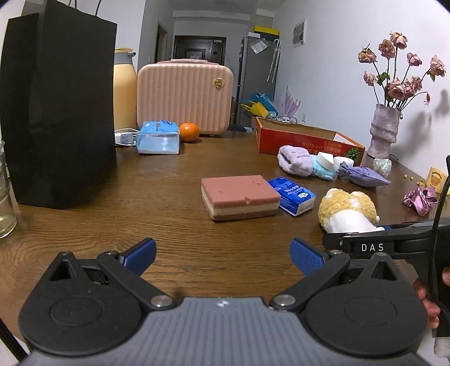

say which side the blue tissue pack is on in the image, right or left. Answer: Right
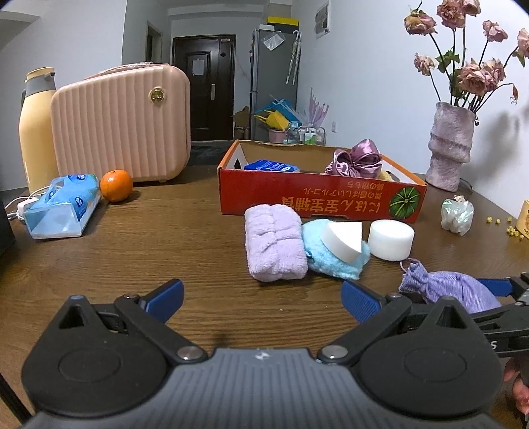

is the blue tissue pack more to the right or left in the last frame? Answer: Left
